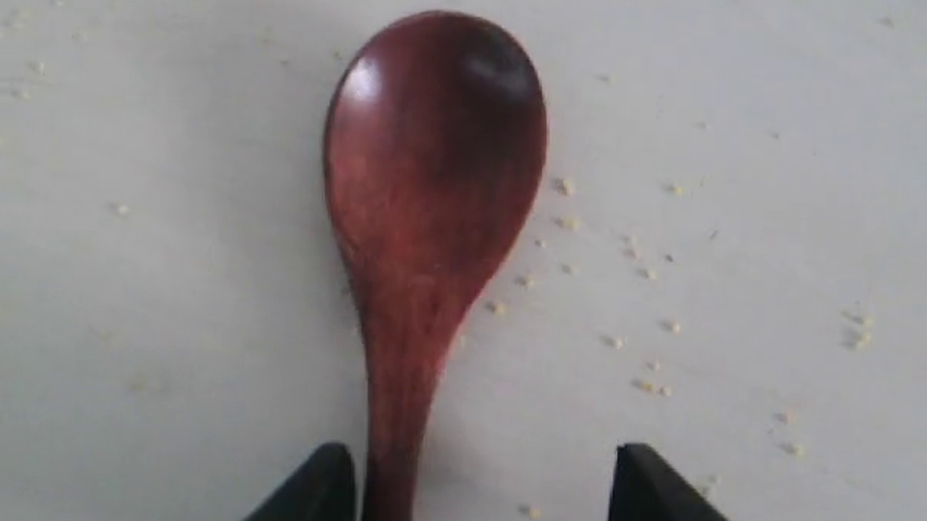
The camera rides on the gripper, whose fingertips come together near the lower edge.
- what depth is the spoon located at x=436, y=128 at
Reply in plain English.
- Seen from the camera, the spoon located at x=436, y=128 lies at a depth of 13.3 cm.
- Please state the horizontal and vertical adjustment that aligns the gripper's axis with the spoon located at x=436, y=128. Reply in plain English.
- The alignment correction needed for the spoon located at x=436, y=128 in the gripper's own frame is 0.8 cm to the left and 5.3 cm up.
